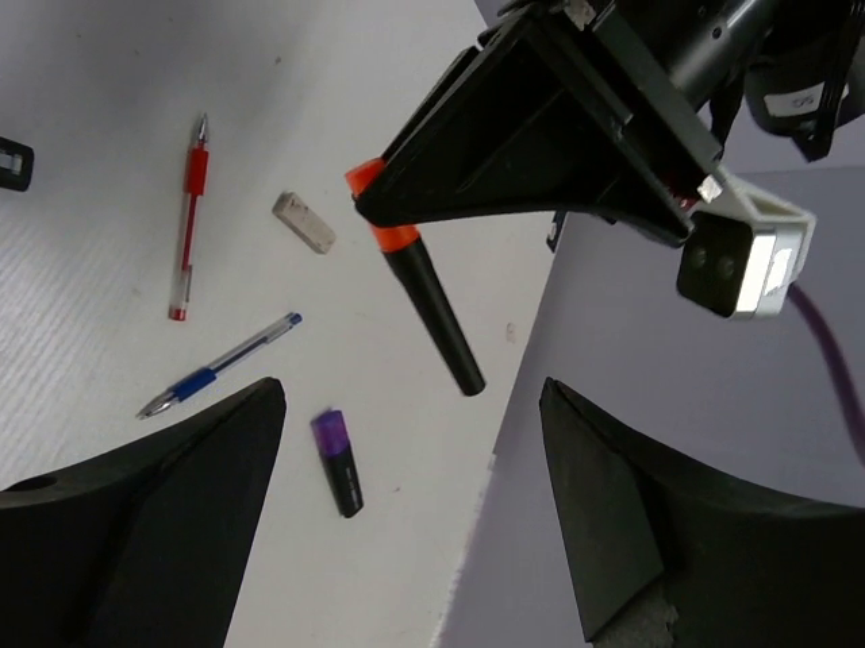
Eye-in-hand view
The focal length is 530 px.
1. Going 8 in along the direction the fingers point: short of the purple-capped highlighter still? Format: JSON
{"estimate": false}
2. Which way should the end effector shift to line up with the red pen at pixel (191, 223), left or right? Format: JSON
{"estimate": "left"}
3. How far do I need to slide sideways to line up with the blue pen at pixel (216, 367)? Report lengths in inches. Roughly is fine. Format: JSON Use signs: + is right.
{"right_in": -6}
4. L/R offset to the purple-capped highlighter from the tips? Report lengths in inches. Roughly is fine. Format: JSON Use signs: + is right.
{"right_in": -3}
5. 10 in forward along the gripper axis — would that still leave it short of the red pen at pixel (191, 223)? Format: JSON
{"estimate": false}
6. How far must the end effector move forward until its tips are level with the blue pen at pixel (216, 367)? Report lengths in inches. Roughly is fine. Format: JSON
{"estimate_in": 5}
